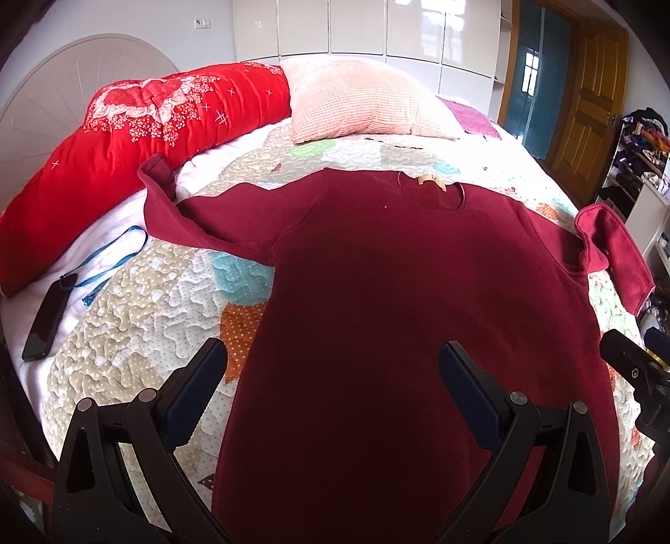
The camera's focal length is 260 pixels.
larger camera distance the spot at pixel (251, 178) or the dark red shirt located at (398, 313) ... the spot at pixel (251, 178)
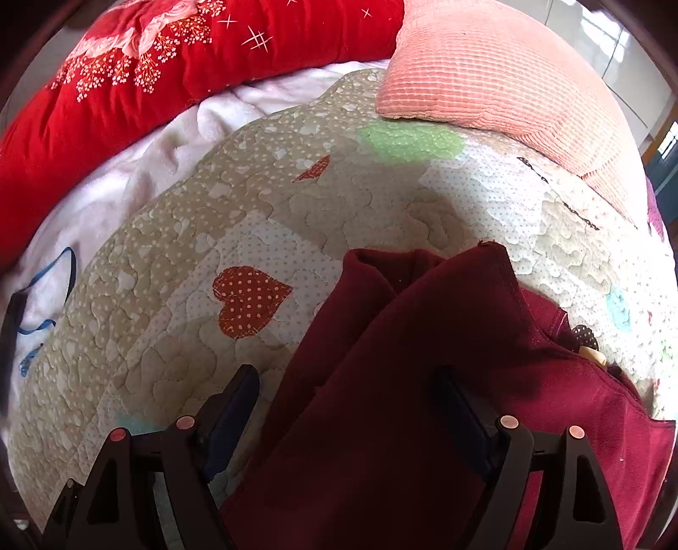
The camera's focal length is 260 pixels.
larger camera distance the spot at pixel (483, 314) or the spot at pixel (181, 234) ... the spot at pixel (181, 234)
